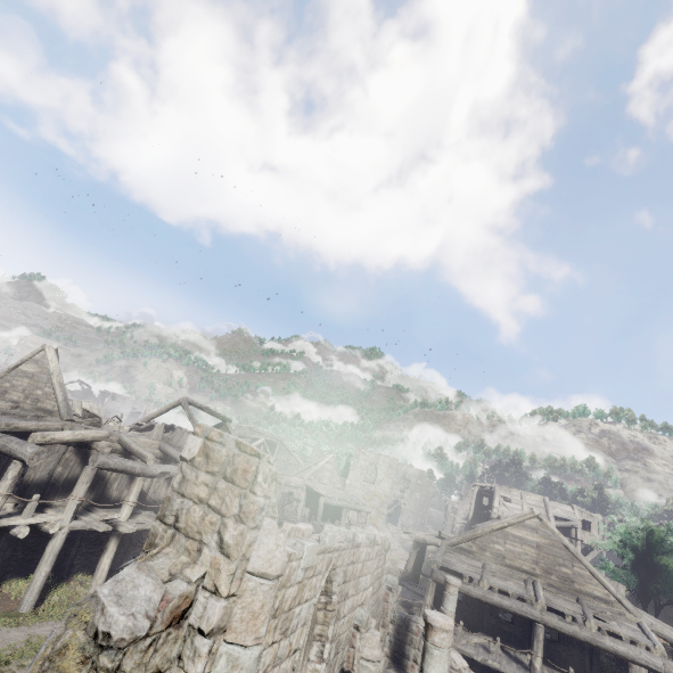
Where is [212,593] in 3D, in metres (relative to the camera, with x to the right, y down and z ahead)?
(-1.35, 2.82, 3.95)

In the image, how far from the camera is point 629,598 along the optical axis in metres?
36.7

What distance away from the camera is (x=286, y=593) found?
6099mm

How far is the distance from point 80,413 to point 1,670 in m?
11.4

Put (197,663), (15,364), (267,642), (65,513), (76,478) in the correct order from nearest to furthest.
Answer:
1. (197,663)
2. (267,642)
3. (65,513)
4. (76,478)
5. (15,364)

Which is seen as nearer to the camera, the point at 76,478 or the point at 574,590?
the point at 76,478

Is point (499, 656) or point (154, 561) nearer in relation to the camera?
point (154, 561)

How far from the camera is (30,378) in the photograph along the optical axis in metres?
17.5

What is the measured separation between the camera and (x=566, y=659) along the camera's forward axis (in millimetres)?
16147

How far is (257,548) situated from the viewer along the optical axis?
430cm

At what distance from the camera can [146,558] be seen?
13.4 feet

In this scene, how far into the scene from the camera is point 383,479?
4936 centimetres

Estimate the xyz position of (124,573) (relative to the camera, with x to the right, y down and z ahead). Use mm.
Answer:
(-2087, 2357, 3578)

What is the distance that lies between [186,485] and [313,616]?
5.99m

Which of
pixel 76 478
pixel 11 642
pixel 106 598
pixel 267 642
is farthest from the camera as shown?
pixel 76 478

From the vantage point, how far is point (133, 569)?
363cm

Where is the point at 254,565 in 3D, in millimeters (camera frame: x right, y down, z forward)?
(-958, 2699, 4237)

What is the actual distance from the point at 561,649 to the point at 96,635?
2132 centimetres

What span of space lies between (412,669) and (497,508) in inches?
930

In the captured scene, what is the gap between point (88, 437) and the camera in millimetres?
13537

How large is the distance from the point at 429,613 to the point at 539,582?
46.9ft

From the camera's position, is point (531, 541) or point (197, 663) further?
point (531, 541)

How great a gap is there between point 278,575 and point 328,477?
111ft
